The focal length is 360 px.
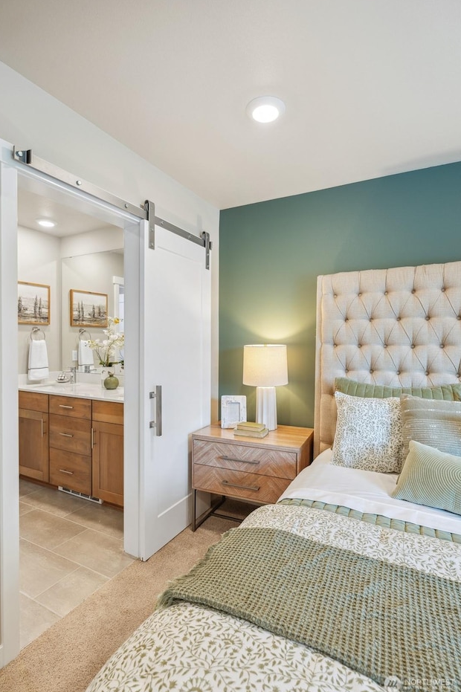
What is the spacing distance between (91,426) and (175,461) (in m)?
0.89

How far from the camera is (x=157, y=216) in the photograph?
7.80 ft

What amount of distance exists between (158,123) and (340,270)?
5.07 feet

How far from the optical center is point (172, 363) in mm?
2490

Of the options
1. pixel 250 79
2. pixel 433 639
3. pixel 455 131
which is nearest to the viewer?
pixel 433 639

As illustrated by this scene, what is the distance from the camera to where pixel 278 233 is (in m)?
2.88

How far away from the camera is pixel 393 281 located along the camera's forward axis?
7.61 ft

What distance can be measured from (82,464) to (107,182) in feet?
7.37

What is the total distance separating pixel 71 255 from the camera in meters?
3.90

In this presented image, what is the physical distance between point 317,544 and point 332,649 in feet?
1.28

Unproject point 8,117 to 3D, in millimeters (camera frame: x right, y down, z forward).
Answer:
(-940, -967, 1507)

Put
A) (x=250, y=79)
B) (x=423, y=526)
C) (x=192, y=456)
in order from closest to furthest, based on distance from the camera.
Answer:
1. (x=423, y=526)
2. (x=250, y=79)
3. (x=192, y=456)

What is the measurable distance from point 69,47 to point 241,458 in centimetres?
230

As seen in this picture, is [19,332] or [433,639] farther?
[19,332]

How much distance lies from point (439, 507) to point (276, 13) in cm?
195

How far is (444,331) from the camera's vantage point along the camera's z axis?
2.18m

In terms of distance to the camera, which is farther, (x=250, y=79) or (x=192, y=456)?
(x=192, y=456)

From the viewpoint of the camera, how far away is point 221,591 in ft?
3.14

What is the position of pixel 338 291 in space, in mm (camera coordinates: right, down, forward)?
(751, -378, 2482)

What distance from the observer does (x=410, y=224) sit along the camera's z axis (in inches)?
94.7

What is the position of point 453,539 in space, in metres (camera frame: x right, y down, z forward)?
(0.77, 0.66, 1.23)

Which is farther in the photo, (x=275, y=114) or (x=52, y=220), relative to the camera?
(x=52, y=220)

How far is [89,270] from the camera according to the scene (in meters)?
3.77
